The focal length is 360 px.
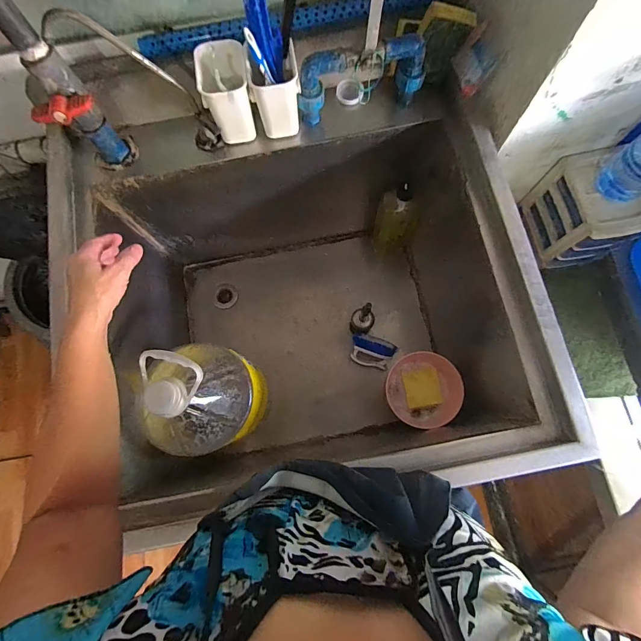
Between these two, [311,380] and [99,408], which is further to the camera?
[311,380]

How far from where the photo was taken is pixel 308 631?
0.671 ft

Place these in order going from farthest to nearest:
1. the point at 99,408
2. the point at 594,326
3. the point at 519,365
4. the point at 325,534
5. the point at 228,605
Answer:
1. the point at 594,326
2. the point at 519,365
3. the point at 99,408
4. the point at 325,534
5. the point at 228,605

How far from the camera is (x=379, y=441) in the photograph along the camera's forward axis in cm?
86.9

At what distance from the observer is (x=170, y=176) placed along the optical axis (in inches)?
25.19

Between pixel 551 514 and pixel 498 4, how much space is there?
149.8cm

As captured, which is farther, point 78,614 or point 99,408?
point 99,408

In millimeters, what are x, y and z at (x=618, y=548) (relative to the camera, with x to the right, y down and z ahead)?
(339, 260, 407)

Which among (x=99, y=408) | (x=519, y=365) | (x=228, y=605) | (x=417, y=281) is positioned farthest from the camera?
(x=417, y=281)

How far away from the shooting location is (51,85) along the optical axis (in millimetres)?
481

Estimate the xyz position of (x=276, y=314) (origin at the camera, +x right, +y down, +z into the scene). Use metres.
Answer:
(-0.116, -0.015, 0.950)

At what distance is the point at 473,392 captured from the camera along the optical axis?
825 mm

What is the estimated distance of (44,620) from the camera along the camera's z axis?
21.2 centimetres

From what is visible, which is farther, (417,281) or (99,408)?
(417,281)

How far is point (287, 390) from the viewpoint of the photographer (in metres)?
0.902

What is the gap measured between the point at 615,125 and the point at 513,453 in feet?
1.873

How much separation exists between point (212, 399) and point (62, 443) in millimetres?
216

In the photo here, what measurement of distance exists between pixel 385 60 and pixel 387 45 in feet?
0.058

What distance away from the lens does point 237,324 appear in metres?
0.955

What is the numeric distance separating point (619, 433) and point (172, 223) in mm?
1050

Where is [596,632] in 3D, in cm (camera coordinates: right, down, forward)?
(17.4, 19.7, 22.6)

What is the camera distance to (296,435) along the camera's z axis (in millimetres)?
879

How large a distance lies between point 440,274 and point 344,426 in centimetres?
44.9
